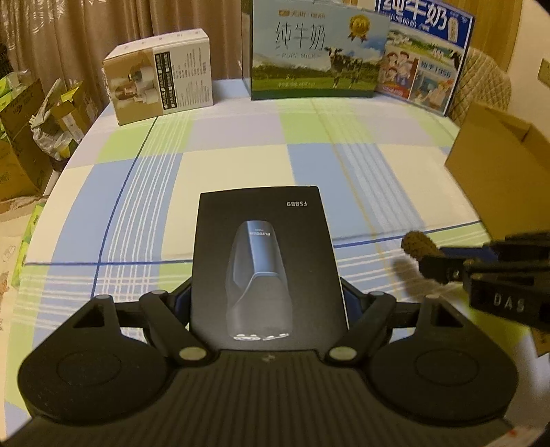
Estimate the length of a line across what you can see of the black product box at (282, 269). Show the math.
True size ~ 7.6 cm
Opposite edges: (193, 266), (337, 272)
Size in pixels = sqrt((337 - 193)**2 + (272 - 266)**2) = 144 px
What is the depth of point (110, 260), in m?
0.224
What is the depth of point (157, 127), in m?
0.381
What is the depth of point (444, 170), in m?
0.340
